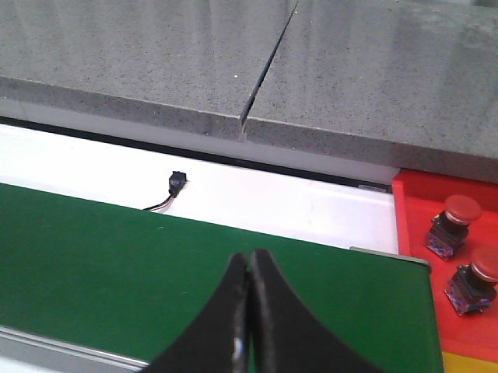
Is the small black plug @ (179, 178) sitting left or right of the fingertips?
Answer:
left
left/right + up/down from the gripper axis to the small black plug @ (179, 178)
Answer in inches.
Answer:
left 3.9, then down 4.6
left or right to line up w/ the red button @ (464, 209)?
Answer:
right
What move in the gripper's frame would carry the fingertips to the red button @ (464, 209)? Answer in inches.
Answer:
right 9.1, then down 4.3, then forward 11.3
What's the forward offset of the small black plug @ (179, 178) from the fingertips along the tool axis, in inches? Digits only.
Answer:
15.9
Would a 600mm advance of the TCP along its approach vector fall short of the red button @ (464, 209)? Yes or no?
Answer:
no
